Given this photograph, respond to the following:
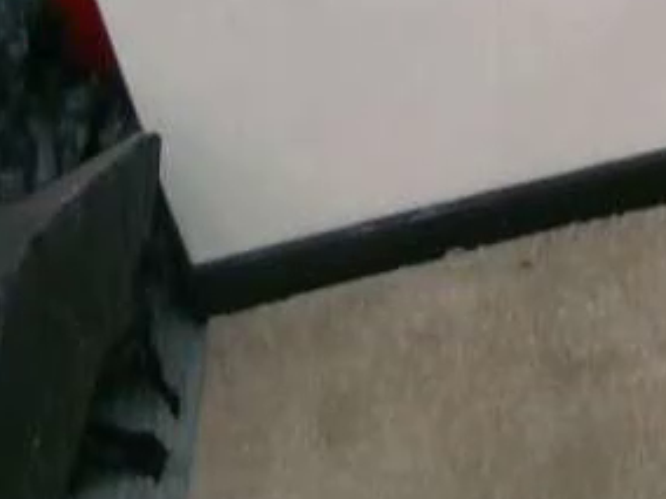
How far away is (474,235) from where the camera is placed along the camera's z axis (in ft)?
2.587

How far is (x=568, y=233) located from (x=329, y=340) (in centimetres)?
26.1

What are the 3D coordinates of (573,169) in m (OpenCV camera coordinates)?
(0.245, -0.061, 0.751)

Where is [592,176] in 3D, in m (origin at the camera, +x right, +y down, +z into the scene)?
(0.265, -0.056, 0.753)

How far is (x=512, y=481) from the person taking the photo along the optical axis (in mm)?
648

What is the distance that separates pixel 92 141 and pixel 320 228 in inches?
9.00

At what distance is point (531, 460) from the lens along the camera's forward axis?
0.654 m

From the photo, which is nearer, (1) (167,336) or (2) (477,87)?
(2) (477,87)

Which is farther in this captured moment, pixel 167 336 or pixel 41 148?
pixel 167 336

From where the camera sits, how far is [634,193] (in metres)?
0.763

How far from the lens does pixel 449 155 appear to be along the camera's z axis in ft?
2.426

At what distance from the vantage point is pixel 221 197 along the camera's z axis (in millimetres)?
767

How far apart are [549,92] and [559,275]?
0.469 ft

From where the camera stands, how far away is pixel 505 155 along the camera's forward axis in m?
0.740

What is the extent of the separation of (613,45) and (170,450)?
507mm

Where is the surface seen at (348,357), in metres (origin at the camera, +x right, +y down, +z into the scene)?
(0.017, 0.078, 0.762)

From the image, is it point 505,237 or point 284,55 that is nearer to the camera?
point 284,55

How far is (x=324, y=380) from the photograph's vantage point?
0.755m

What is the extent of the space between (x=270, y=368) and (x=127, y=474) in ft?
0.496

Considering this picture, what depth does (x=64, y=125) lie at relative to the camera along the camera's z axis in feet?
2.323

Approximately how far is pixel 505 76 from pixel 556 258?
0.163 metres
